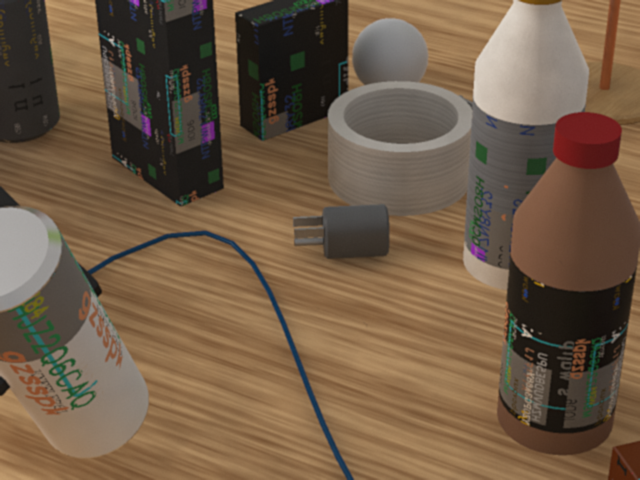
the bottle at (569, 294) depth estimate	24.9 inches.
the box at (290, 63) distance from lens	37.0 inches.
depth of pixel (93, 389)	23.3 inches.
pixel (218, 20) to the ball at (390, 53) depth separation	5.9 inches.
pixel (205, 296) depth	31.7 inches.
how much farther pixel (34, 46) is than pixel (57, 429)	12.4 inches.
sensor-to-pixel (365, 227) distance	32.2 inches.
